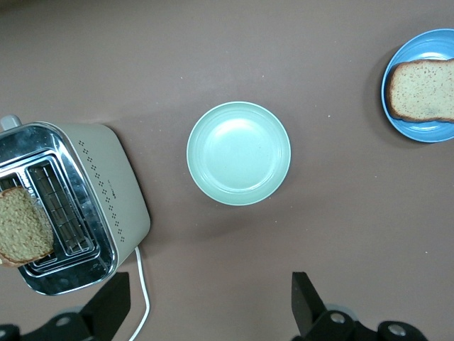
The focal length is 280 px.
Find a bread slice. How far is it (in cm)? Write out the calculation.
Location: (420, 89)
Endpoints: (419, 60), (419, 121)
Size in the image = 121 − 60 = 61 px
Physical size ≈ 10.9 cm
Depth = focal length × physical size ÷ size in the image = 280 × 10.9 ÷ 61 = 50.0 cm
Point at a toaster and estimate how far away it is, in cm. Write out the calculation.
Location: (73, 167)
Endpoints: (56, 124), (93, 283)
Size in the image = √((93 − 56)² + (283 − 124)²) = 163 px
Physical size ≈ 23.5 cm
Depth = focal length × physical size ÷ size in the image = 280 × 23.5 ÷ 163 = 40.4 cm
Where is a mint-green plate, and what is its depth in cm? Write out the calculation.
Location: (238, 153)
Endpoints: (186, 153), (290, 153)
Size in the image = 290 − 186 = 104 px
Physical size ≈ 19.8 cm
Depth = focal length × physical size ÷ size in the image = 280 × 19.8 ÷ 104 = 53.3 cm
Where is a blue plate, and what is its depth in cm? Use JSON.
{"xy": [434, 44], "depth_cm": 50.2}
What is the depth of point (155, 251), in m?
0.588
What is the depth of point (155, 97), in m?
0.536
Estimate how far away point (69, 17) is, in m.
0.517
